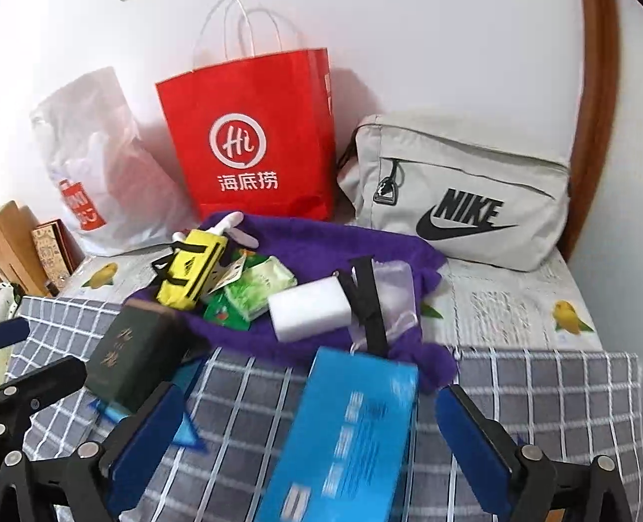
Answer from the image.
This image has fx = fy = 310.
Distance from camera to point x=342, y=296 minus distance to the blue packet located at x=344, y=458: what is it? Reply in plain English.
Point x=342, y=296 is more remote from the camera than the blue packet located at x=344, y=458 by 14.5 centimetres.

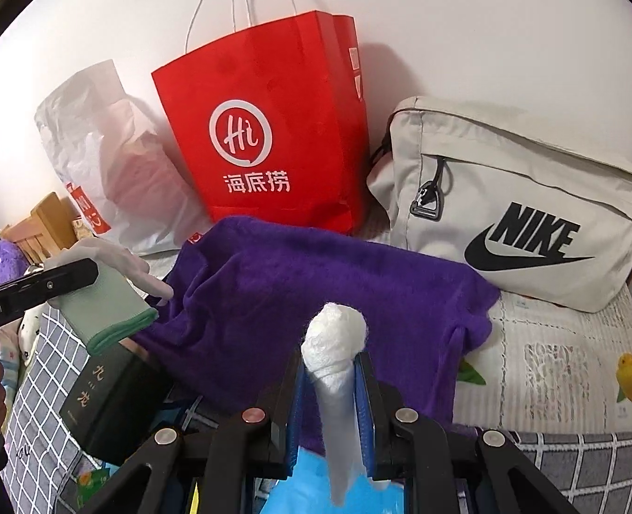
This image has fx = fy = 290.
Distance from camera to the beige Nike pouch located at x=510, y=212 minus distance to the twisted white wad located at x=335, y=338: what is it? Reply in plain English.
The beige Nike pouch located at x=510, y=212 is more remote from the camera than the twisted white wad located at x=335, y=338 by 11.3 centimetres.

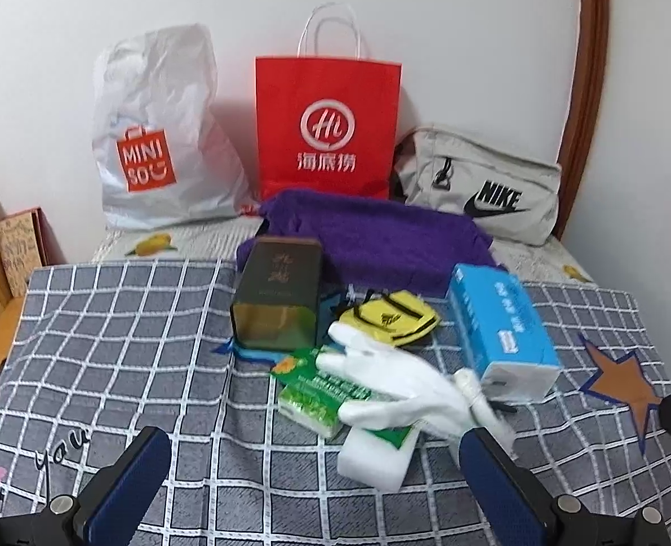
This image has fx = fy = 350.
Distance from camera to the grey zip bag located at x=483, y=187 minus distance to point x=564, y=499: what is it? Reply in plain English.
The grey zip bag located at x=483, y=187 is more remote from the camera than point x=564, y=499 by 51.4 centimetres.

